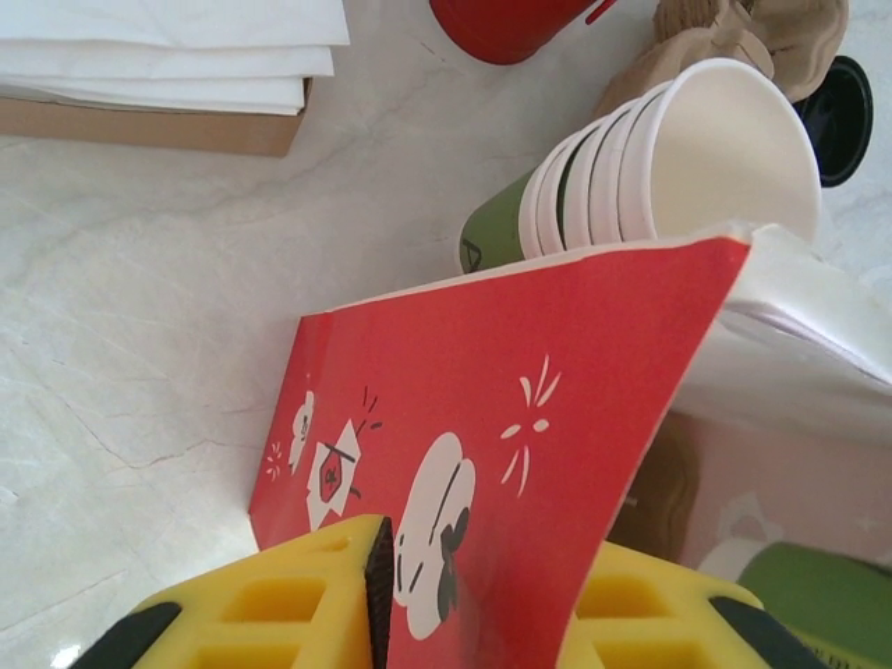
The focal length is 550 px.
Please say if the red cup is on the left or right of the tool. Easy: right.
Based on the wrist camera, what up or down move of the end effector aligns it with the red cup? Jog 3.7 inches up.
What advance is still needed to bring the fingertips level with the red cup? Roughly 11.5 inches.
